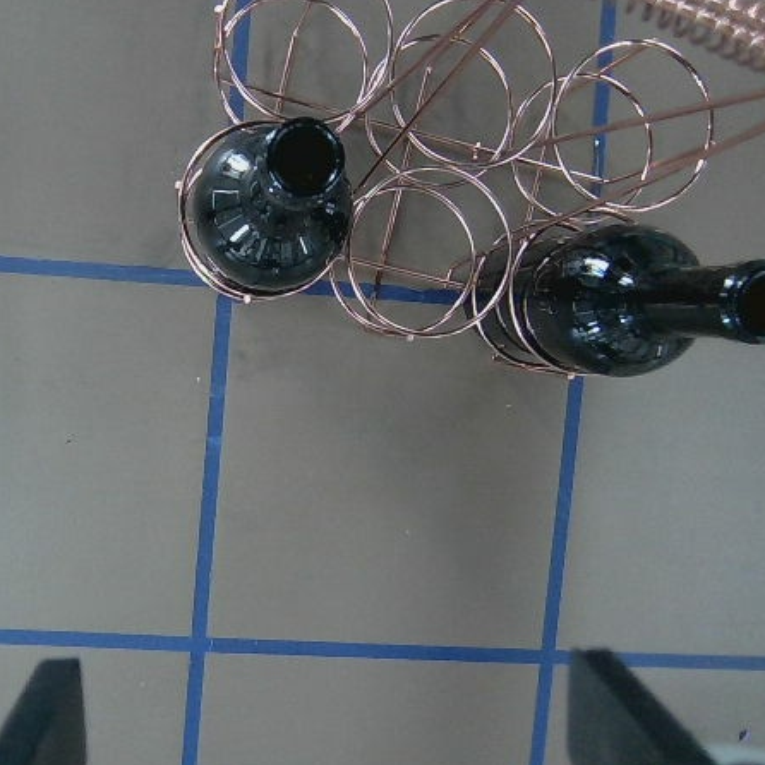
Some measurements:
**Lateral shift needed to align the end effector with the bottle at x=613, y=301?**
14.2 cm right.

**Find the gripper-frame vertical offset from the pointing axis to the bottle at x=613, y=301.**
7.4 cm up.

